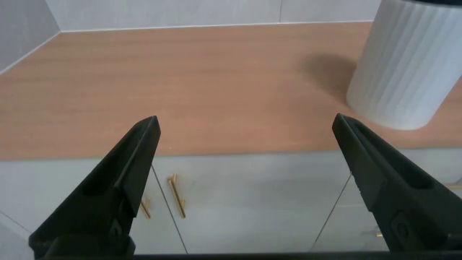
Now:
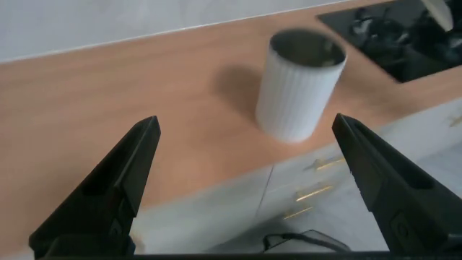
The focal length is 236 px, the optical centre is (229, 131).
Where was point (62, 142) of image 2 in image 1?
[145, 80]
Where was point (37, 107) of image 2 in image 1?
[136, 56]
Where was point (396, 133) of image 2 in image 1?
out of view
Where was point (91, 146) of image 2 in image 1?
[168, 87]
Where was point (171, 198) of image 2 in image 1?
[231, 143]
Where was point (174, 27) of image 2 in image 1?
[270, 22]
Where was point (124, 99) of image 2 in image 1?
[210, 60]
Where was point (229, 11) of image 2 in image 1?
[330, 14]
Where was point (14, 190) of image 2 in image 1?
[95, 104]
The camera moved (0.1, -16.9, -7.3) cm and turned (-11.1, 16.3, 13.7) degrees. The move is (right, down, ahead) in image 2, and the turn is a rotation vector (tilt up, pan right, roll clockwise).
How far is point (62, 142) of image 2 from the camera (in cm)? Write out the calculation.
Match in image 1: (145, 80)
Lens distortion: small
Without the rotation = (145, 80) rotated by (11.1, -16.3, -13.7) degrees = (31, 52)
Shift in y = 52 - 142 = -90 px
Pixels from centre = 52 - 131 = -79 px
Depth = (focal length × move down - pixels from centre × move ahead) / shift = (236 × (-16.9) - (-79) × (-7.3)) / (-90) = (-3988.4 - 576.7) / (-90) = -4565.1 / (-90) = 50.7 cm
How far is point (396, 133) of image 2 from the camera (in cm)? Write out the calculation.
Match in image 1: out of view, so can't triangulate
Depth ≈ 64.3 cm
